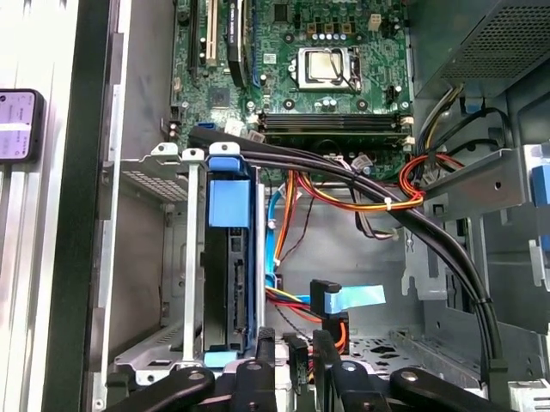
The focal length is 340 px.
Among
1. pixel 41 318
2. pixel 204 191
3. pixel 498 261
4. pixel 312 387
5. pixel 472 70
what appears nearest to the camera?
pixel 312 387

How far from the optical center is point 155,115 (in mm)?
311

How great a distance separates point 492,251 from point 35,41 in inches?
20.09

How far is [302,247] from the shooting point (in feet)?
1.122

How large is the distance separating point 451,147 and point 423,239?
0.162 meters

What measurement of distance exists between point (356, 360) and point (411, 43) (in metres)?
0.327

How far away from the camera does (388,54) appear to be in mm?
355

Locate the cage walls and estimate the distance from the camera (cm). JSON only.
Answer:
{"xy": [192, 257], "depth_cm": 18.7}

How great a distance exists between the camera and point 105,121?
0.594 feet

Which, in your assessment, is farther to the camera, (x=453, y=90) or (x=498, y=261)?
(x=453, y=90)

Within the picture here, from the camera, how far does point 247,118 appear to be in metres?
0.344

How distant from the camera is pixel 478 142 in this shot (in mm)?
348

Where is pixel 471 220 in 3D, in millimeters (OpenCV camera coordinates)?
(140, 7, 241)

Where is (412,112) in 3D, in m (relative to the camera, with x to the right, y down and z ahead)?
(0.143, -0.102, 0.351)

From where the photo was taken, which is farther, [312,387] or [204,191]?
[204,191]

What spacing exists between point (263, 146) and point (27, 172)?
0.265 m

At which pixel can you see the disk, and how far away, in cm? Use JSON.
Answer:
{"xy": [228, 202], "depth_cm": 18.9}

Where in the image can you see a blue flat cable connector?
(331,301)

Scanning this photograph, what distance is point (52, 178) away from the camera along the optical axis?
35.1 cm

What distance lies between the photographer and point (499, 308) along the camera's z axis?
277 millimetres
